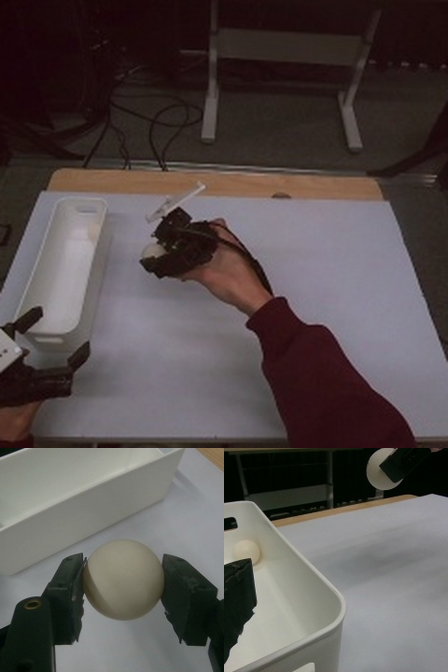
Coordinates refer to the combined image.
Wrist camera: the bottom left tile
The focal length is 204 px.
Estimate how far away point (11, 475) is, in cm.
24.8
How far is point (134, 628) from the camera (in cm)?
23.4
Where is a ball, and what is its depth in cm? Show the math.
Position in the image: (124, 579)
Endpoints: (84, 580), (163, 580)
Apparent size = 163 - 84 = 79 px
Real size: about 3.6 cm
Depth = focal length * real size / apparent size = 204 * 3.6 / 79 = 9.3 cm
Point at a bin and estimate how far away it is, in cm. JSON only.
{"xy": [59, 513], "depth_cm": 20.9}
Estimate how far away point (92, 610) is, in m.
0.24
